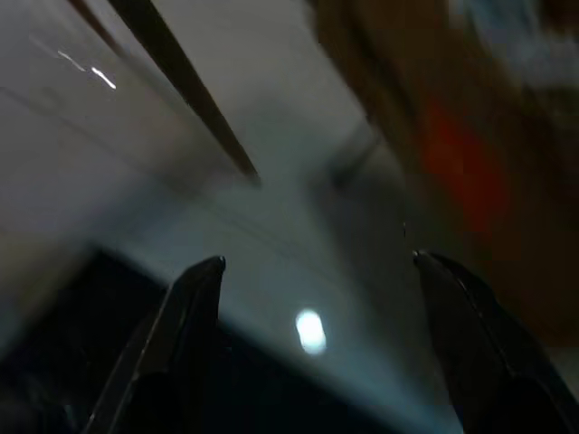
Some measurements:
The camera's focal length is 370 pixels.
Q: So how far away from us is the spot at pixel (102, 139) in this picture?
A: approx. 36.7 inches
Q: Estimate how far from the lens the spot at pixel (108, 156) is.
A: approx. 35.7 inches
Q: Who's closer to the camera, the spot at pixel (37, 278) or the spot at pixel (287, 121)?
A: the spot at pixel (37, 278)
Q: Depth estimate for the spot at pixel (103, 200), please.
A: approx. 33.7 inches
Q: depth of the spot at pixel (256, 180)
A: approx. 33.3 inches
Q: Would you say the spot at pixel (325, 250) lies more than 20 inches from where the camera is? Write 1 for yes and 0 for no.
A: 1
